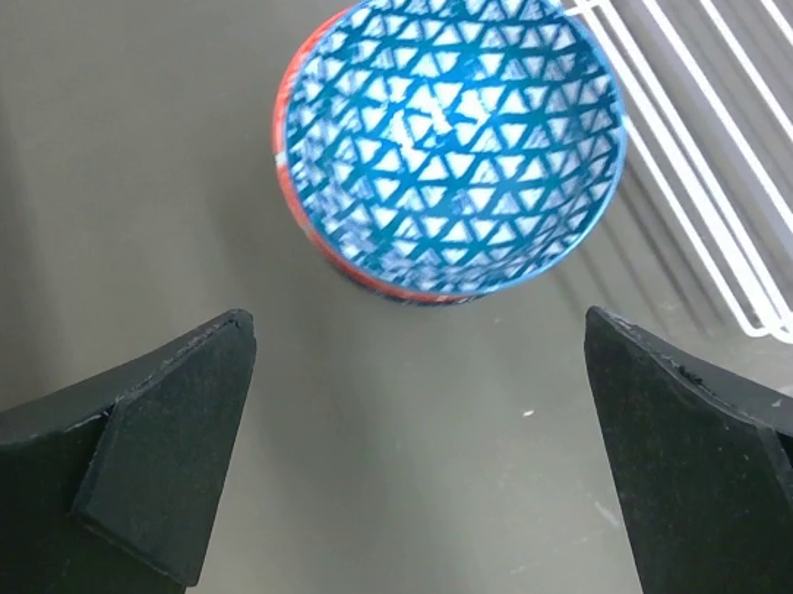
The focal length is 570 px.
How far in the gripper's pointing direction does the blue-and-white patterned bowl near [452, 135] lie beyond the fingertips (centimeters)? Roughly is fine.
11 cm

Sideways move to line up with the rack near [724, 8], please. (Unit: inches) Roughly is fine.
right 7 in

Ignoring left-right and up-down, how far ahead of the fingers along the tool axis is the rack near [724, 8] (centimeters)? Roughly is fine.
24 cm

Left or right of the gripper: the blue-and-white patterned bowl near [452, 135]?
right

